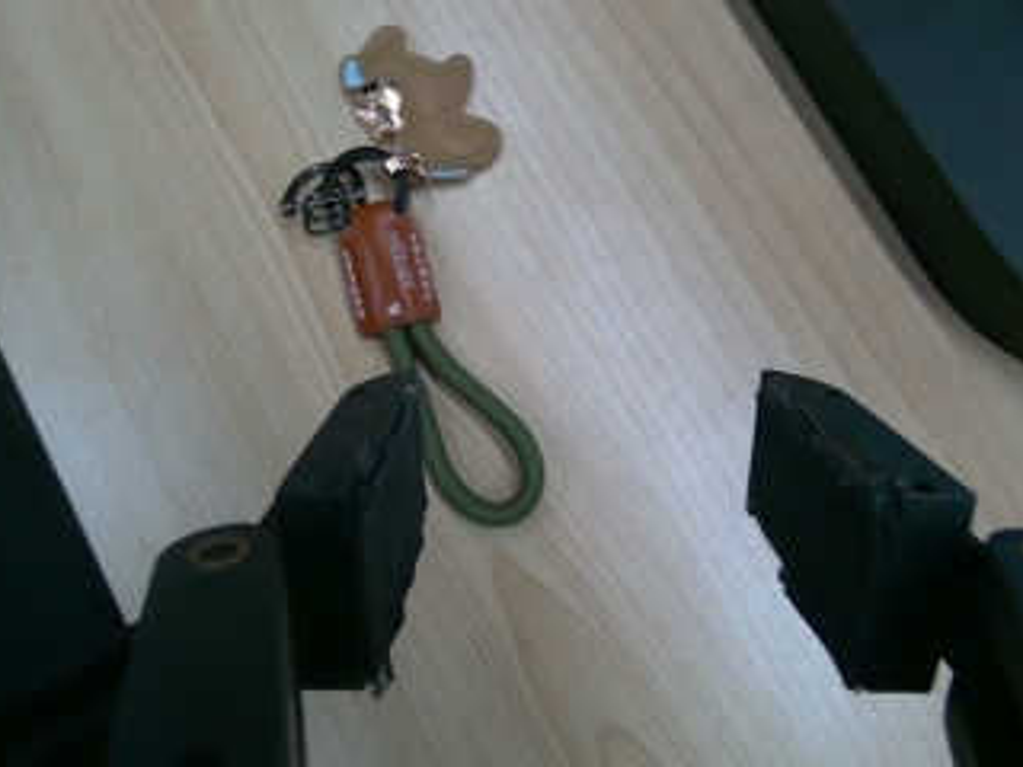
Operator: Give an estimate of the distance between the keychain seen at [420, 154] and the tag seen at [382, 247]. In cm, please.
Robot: 3.6 cm
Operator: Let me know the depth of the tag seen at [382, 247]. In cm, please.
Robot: 20.3 cm
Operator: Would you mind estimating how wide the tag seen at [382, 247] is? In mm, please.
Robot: 25 mm
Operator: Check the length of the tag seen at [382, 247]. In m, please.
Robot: 0.037 m
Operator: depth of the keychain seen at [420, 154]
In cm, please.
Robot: 21.7 cm
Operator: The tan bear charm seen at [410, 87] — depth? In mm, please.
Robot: 221 mm
